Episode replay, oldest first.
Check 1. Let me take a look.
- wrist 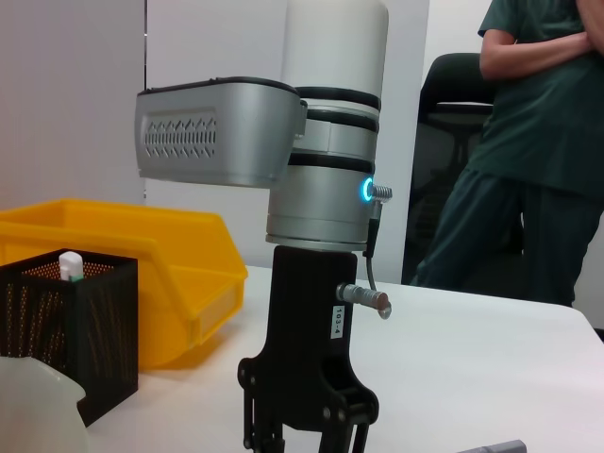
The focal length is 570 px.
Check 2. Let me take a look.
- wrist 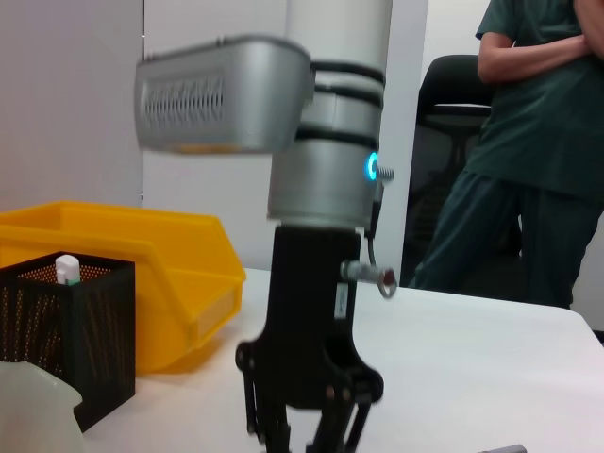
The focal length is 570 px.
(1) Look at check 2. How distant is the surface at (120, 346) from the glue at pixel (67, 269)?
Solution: My estimate is 3.4 in.
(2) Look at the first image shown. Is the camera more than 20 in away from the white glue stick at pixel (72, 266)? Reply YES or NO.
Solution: NO
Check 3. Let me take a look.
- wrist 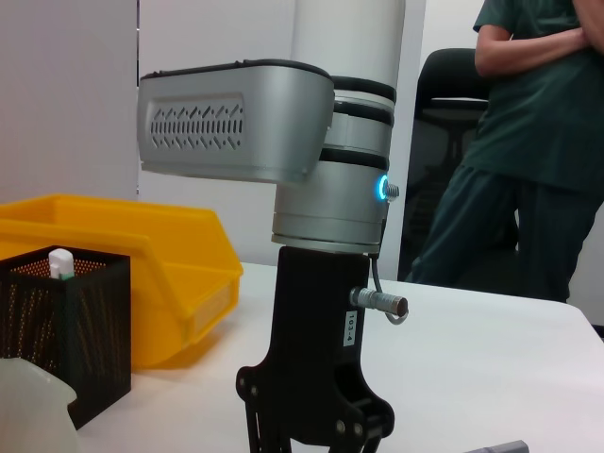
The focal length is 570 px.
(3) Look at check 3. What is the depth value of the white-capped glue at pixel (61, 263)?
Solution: 14.7 in or so.
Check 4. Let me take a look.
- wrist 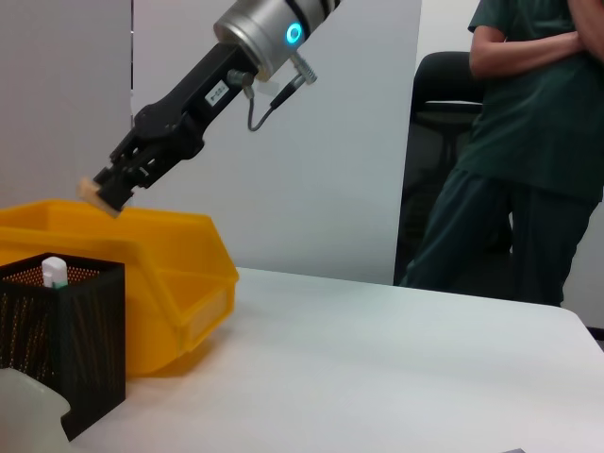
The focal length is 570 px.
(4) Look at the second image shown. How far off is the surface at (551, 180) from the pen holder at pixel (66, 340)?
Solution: The distance is about 51.5 in.
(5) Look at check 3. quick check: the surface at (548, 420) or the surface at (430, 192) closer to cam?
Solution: The closer one is the surface at (548, 420).
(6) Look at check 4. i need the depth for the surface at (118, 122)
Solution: It's roughly 31.7 in from the lens.
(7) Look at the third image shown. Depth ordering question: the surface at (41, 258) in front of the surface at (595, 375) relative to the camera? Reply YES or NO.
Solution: YES
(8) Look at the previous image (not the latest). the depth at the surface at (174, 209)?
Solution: That's 23.1 in.
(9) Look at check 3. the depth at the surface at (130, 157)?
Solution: About 33.0 in from the camera.
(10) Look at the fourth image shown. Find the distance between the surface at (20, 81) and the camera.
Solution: 24.2 in from the camera.
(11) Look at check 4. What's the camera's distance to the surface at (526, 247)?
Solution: Close to 58.4 in.
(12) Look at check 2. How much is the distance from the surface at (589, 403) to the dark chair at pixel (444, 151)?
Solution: About 75.5 in.
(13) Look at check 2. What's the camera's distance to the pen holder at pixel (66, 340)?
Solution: The camera is 15.2 in from the pen holder at pixel (66, 340).
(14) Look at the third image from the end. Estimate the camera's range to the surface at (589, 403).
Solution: About 19.3 in from the camera.
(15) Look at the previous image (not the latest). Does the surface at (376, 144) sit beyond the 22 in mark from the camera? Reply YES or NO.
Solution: NO
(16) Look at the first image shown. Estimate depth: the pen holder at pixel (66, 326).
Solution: Approximately 15.3 in.
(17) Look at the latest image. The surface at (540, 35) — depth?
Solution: About 56.1 in from the camera.
